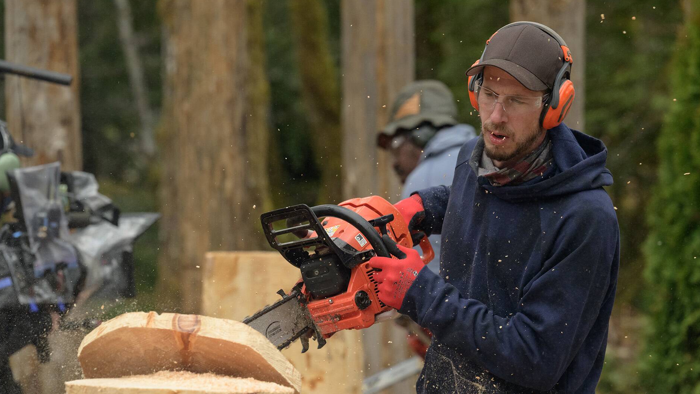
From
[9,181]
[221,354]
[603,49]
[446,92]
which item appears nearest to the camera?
[221,354]

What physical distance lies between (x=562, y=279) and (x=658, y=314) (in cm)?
604

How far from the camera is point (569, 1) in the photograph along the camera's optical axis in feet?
27.1

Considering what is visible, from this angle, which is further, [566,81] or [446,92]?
[446,92]

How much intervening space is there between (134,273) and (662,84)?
36.2ft

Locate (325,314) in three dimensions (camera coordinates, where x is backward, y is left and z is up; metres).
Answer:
(-4.71, 0.09, -0.40)

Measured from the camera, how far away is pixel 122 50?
111 ft

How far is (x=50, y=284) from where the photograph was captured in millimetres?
7104

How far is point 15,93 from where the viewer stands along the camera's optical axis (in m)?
10.4

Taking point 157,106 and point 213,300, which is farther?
point 157,106

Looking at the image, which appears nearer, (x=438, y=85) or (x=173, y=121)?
(x=438, y=85)

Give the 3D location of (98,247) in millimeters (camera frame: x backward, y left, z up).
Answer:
(-7909, 1460, -292)

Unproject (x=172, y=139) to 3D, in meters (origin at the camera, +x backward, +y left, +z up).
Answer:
(-19.16, 2.50, 0.81)

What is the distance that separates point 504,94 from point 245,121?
27.4 feet

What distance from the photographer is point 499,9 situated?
20661 millimetres

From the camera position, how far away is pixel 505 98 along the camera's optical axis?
4266mm

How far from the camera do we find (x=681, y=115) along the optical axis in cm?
961

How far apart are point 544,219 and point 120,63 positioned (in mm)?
30386

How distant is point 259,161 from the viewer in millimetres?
18797

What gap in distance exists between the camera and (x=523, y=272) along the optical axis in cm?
417

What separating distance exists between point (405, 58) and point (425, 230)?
23.1 ft

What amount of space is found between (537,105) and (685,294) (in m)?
5.48

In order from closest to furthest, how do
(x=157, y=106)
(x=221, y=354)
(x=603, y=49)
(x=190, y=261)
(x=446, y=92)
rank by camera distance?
(x=221, y=354), (x=446, y=92), (x=190, y=261), (x=603, y=49), (x=157, y=106)
